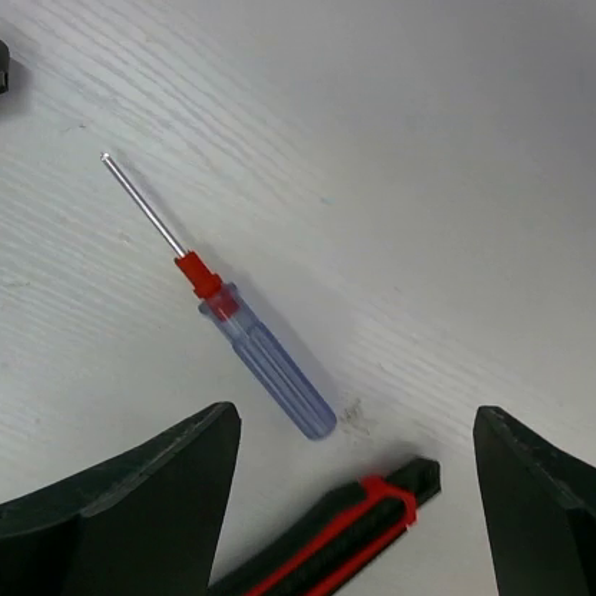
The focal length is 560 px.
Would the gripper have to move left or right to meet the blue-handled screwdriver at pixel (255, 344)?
left
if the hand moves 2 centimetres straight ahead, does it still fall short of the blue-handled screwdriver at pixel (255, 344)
yes
